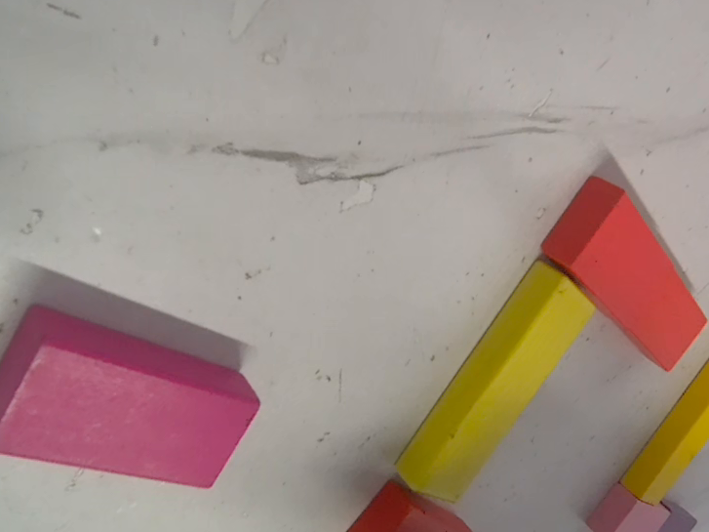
### Depth reading at the point at x=350, y=346 in millimeters? Tell me briefly.
Approximately 204 mm.

### Can you tell if the point at x=682, y=428 is more than 800 mm away from the camera?
No.

### The point at x=61, y=351 or the point at x=162, y=442, farther from camera? Tell me briefly.
The point at x=162, y=442 is further.

